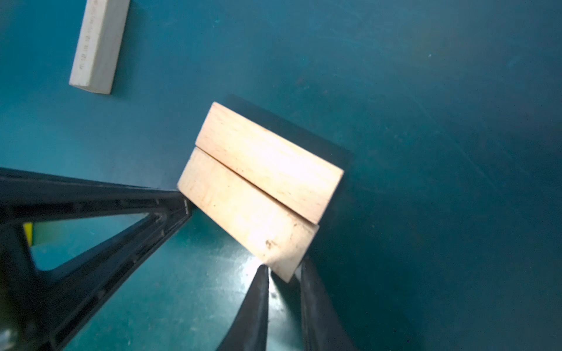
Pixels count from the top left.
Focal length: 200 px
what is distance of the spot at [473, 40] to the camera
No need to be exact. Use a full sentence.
The spot at [473, 40] lies at roughly 3 inches from the camera.

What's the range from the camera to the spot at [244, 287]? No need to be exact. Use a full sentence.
The distance between the lens and the spot at [244, 287] is 4 inches.

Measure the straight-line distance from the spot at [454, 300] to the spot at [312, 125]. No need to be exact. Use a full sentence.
The spot at [312, 125] lies at a distance from the spot at [454, 300] of about 4 inches.

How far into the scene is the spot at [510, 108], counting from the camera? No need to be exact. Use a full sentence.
The depth of the spot at [510, 108] is 3 inches.

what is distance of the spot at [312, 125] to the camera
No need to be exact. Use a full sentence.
In camera coordinates, the spot at [312, 125] has a depth of 4 inches.

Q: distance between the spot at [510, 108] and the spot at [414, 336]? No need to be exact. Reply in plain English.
Straight-line distance, the spot at [510, 108] to the spot at [414, 336]: 4 inches.

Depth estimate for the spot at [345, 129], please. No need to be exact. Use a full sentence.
In this image, the depth of the spot at [345, 129] is roughly 4 inches.

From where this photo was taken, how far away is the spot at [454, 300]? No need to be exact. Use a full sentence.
By my estimate, the spot at [454, 300] is 3 inches from the camera.

